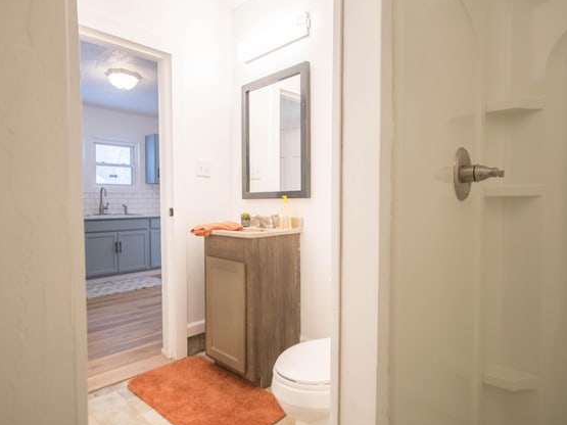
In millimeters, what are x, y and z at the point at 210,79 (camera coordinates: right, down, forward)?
(-531, -976, 2489)

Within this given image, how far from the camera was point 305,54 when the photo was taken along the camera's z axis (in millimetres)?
2132

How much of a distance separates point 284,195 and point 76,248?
1901 mm

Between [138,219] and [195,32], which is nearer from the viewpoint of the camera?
[195,32]

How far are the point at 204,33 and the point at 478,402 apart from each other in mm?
2613

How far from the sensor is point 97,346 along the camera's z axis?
2444 millimetres

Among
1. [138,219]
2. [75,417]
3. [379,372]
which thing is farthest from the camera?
[138,219]

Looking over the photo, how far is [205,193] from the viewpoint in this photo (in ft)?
8.12

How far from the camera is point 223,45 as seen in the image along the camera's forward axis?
2.56 meters

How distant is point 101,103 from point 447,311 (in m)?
5.19

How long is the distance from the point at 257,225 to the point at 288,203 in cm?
29

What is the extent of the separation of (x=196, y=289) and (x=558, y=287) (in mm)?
2049

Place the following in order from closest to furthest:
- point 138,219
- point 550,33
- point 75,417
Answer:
point 75,417, point 550,33, point 138,219

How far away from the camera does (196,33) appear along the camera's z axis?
2.39 meters

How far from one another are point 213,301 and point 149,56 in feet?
5.34

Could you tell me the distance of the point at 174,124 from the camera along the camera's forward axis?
2250 millimetres

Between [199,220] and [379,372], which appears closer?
[379,372]

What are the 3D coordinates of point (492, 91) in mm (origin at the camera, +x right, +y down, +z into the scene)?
(695, -401, 1126)

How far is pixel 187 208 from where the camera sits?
2355 mm

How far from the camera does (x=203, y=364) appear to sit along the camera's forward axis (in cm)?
220

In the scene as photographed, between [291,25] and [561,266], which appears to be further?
[291,25]

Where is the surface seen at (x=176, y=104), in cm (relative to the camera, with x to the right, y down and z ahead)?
(-71, -72, 226)

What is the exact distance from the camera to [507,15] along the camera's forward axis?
111 cm
